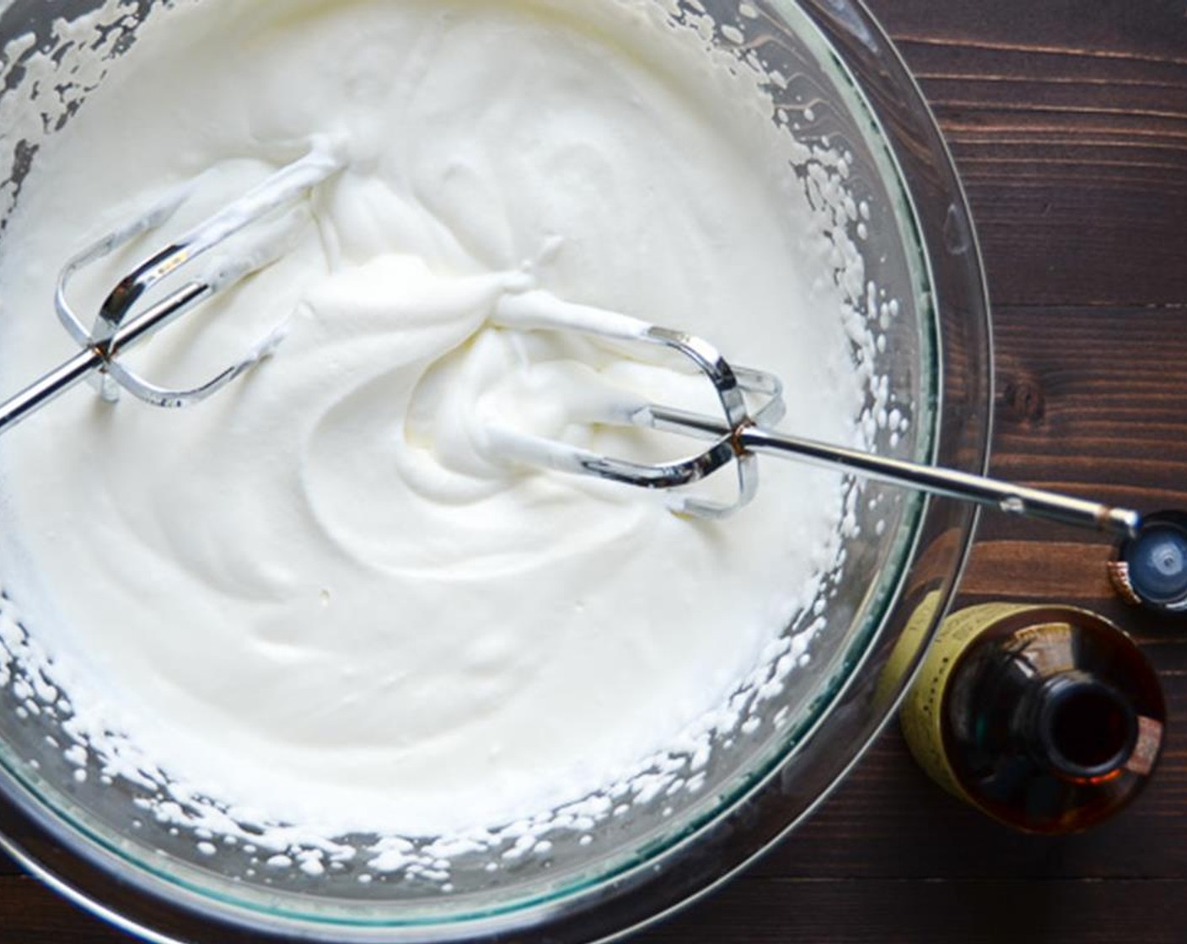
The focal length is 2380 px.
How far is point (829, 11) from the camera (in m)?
0.569
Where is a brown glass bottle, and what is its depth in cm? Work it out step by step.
Position in the image: (1036, 715)
Edge pixels: (915, 684), (1160, 748)
Size in the image = √((1160 − 915)² + (748 − 684)²) = 253 px
Real size ≈ 6.4 cm
Depth = focal length × real size ÷ size in the image = 2380 × 6.4 ÷ 253 = 60.2 cm
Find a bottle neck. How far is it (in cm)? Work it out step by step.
Position in the image: (1078, 726)
Edge pixels: (1022, 699), (1132, 752)
Size in the image = √((1132 − 1022)² + (752 − 699)²) = 122 px
Real size ≈ 3.0 cm
Depth = focal length × real size ÷ size in the image = 2380 × 3.0 ÷ 122 = 58.5 cm
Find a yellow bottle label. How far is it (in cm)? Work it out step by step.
Position in the image: (938, 679)
Edge pixels: (924, 769), (962, 610)
Size in the image = √((962 − 924)² + (769 − 610)²) = 163 px
Real size ≈ 4.2 cm
Depth = focal length × real size ÷ size in the image = 2380 × 4.2 ÷ 163 = 61.3 cm
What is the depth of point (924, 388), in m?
0.558
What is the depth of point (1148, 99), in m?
0.658
